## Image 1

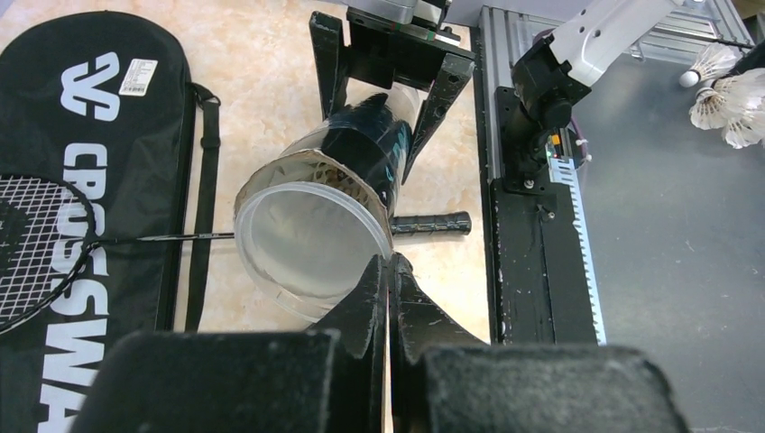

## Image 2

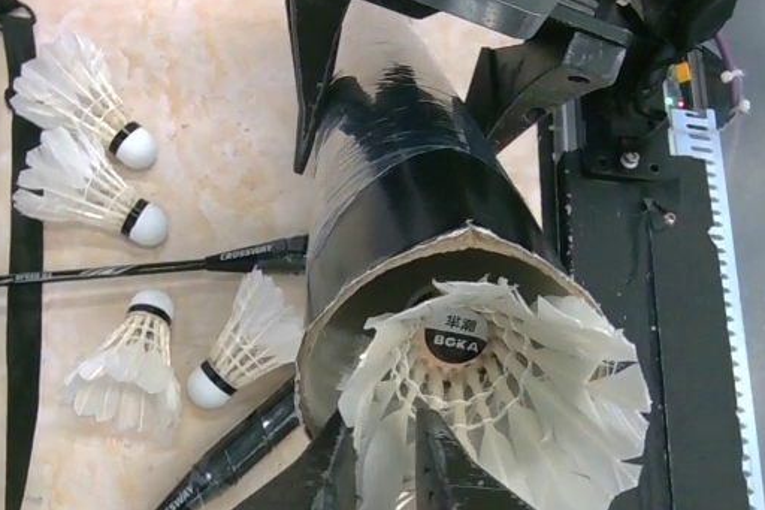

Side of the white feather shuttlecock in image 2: left.
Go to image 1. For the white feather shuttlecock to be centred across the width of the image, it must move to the left.
